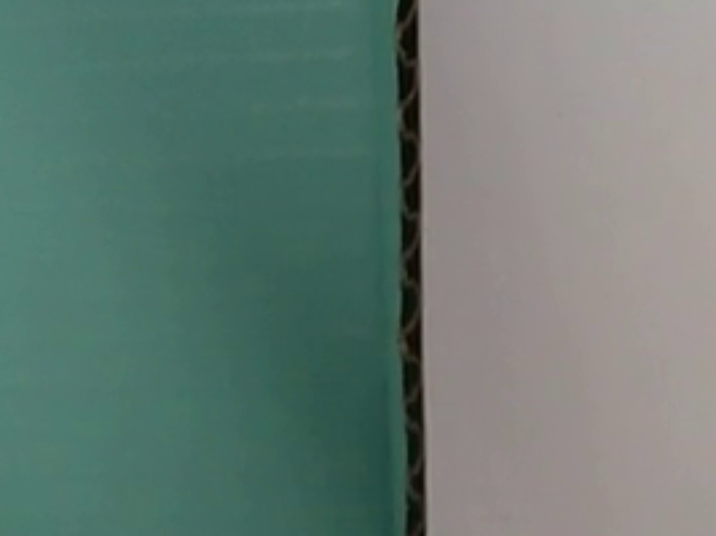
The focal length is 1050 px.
Question: Can you tell how far the spot at pixel column 690, row 245 is from the camera? A rough figure will do.
Answer: That's 286 mm.

Question: Can you tell how far the spot at pixel column 516, row 438 is from the camera? A rough figure will do.
Answer: That's 236 mm.

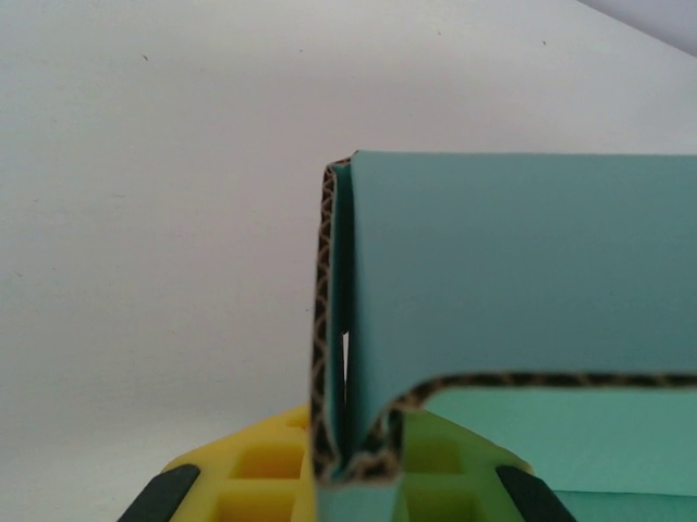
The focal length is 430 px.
Question: Can you tell how far the spot at pixel column 582, row 149 is from the camera? A rough figure will do.
Answer: That's 335 mm.

Question: Can you tell how far the spot at pixel column 339, row 150 is from the camera? A rough figure will do.
Answer: That's 215 mm.

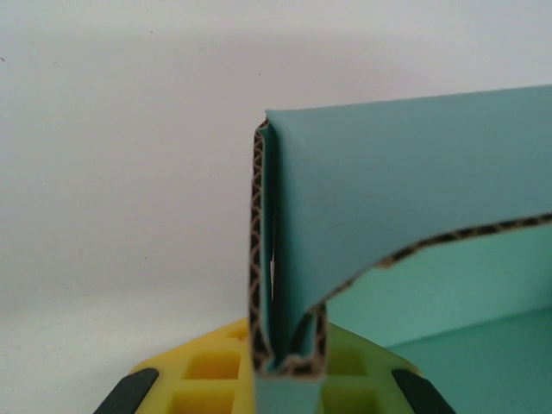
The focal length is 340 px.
Question: Can you tell how far the spot at pixel column 23, row 170 is from the camera? A rough figure will do.
Answer: That's 162 mm.

Question: Can you tell how far the spot at pixel column 78, row 194 is from the camera? A rough figure will do.
Answer: That's 167 mm.

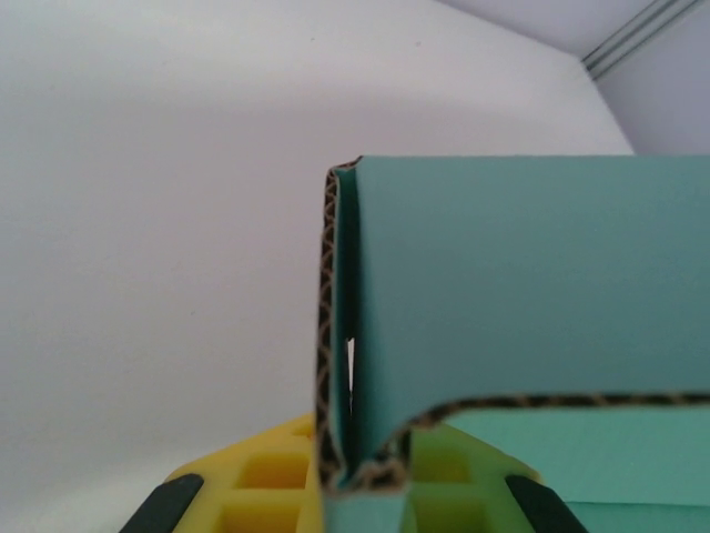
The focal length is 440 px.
Question: Can you tell how far the spot at pixel column 328, row 118 is from the camera? A rough figure will do.
Answer: That's 281 mm.

Question: Can you tell how far the spot at pixel column 631, row 48 is from the camera? A rough figure will do.
Answer: That's 628 mm.

